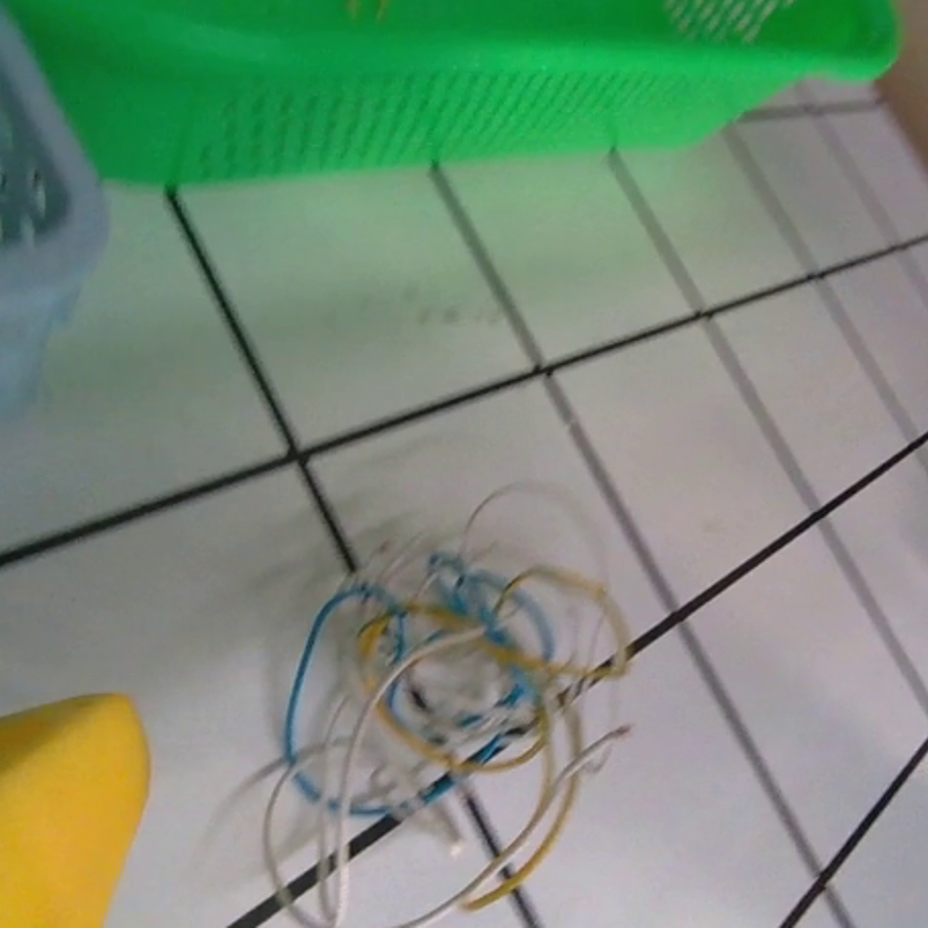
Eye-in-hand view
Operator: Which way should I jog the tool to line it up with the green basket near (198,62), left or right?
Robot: left
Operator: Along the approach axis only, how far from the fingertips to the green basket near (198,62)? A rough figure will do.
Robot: around 10 centimeters
